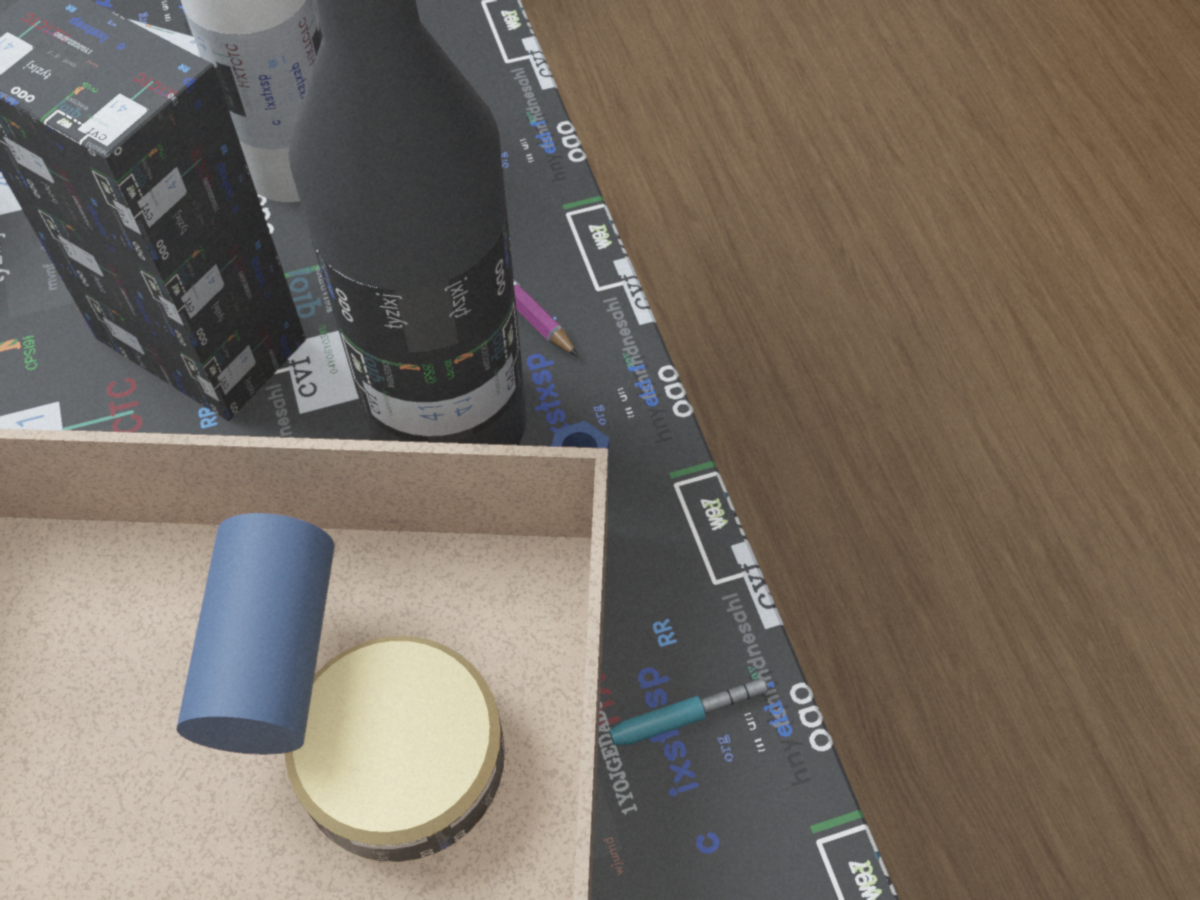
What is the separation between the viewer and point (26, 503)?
59.1 cm

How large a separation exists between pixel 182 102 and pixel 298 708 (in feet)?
0.764

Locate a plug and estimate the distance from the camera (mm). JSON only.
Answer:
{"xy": [681, 714], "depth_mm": 547}

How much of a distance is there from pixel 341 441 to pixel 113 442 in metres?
0.094

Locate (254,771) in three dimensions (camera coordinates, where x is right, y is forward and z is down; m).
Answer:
(-0.143, 0.542, 0.133)

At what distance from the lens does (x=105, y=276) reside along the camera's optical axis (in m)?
0.576

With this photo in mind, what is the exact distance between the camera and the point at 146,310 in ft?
1.899

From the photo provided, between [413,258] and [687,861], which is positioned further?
[687,861]

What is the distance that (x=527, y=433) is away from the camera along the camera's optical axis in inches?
24.76

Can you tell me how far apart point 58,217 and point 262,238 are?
8.4 centimetres

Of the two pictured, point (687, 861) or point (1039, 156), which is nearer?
point (687, 861)

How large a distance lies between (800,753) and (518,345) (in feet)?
0.695

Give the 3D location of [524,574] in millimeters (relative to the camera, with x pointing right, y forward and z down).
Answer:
(-34, 588, 56)

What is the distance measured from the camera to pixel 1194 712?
1.525 meters

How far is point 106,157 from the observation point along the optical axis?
477 millimetres

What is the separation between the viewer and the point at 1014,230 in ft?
6.218

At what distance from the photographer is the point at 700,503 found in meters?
0.609

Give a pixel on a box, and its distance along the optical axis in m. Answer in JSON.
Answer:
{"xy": [143, 198], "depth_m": 0.504}

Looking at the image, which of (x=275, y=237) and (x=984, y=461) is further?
(x=984, y=461)
